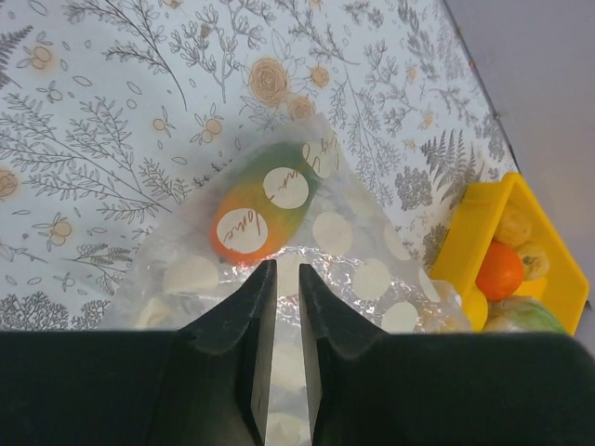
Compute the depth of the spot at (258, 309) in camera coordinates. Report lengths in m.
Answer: approximately 0.093 m
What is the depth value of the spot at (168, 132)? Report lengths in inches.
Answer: approximately 10.6 in
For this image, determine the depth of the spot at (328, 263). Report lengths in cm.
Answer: approximately 22.9 cm
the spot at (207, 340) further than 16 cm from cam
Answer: no
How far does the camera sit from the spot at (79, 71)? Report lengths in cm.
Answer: approximately 23.5 cm
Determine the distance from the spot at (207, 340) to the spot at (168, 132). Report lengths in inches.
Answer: approximately 9.1 in
